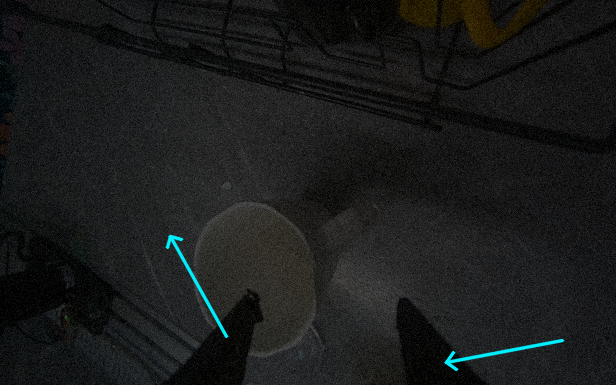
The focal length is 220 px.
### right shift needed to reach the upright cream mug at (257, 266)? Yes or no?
No.

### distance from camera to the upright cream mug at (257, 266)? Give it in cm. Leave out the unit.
18.2

